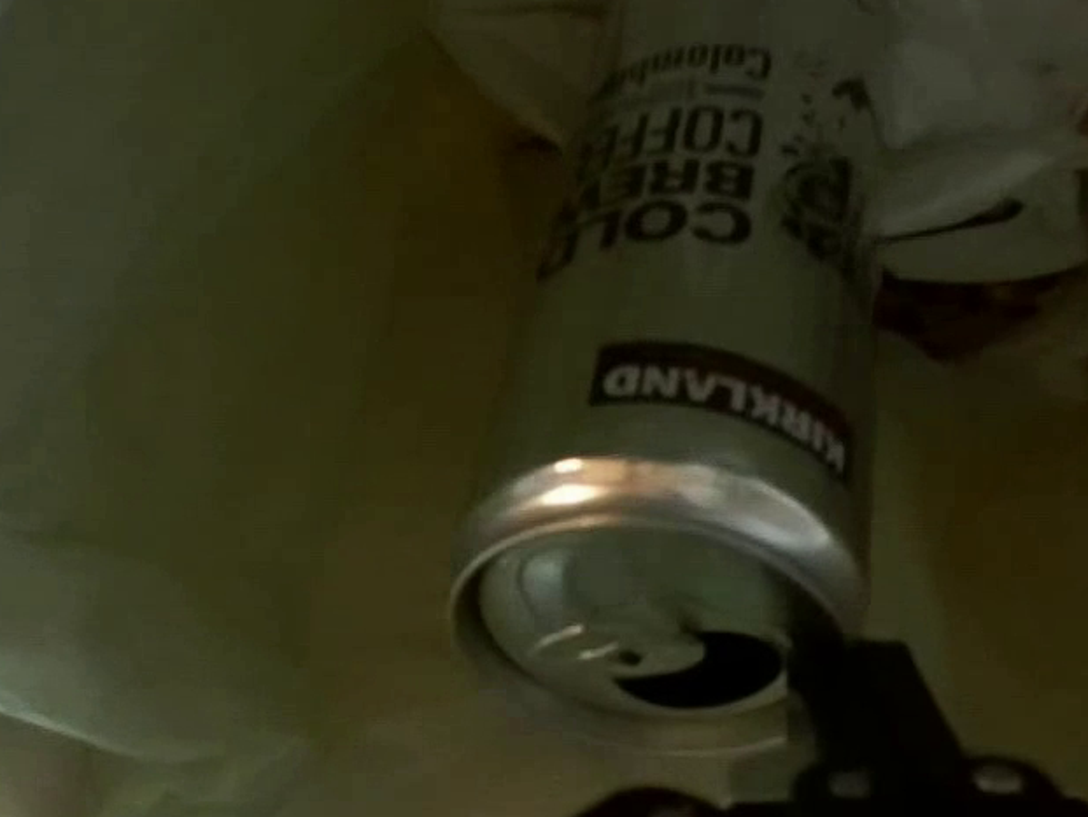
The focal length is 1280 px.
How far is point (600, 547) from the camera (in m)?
0.161
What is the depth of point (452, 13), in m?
0.282
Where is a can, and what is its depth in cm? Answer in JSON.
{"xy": [661, 551], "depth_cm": 16.0}
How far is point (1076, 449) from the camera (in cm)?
29.5
